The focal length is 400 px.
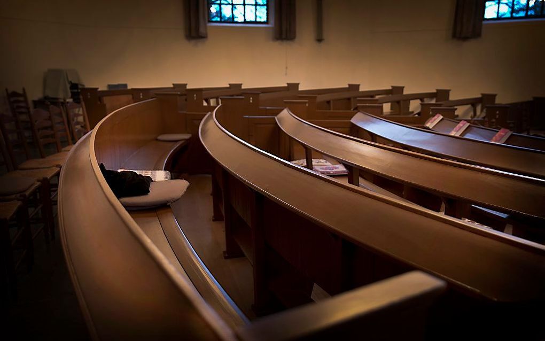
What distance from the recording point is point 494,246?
40.8 inches

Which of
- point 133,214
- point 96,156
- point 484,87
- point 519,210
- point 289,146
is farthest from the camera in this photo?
point 484,87

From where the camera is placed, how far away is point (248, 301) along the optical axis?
2578mm

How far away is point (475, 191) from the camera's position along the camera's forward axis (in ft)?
5.73

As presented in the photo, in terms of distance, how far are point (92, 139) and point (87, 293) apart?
1.73 meters

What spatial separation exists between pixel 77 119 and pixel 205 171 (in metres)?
4.37

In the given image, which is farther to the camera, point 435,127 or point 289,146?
point 289,146

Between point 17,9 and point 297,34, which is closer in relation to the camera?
point 17,9

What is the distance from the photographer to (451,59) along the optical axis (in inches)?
447

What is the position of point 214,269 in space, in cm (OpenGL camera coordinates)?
(-44, -75, -307)

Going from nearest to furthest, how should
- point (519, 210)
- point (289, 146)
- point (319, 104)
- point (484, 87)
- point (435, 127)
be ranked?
point (519, 210) < point (435, 127) < point (289, 146) < point (319, 104) < point (484, 87)

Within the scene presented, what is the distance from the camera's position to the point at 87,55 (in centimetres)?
953

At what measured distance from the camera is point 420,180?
6.49ft

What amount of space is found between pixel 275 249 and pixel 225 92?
5.66 meters

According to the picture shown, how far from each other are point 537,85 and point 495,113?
17.6 ft

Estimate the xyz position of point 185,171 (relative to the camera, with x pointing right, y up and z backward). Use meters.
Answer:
(-1.25, -0.01, -5.75)

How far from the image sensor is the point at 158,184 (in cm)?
262

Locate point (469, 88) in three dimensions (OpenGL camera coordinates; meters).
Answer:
(5.54, 2.31, -11.34)

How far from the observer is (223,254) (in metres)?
3.28

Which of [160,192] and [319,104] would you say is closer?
[160,192]

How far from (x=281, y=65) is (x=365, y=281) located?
34.9ft

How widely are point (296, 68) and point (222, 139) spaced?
357 inches

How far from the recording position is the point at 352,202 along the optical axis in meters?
1.44
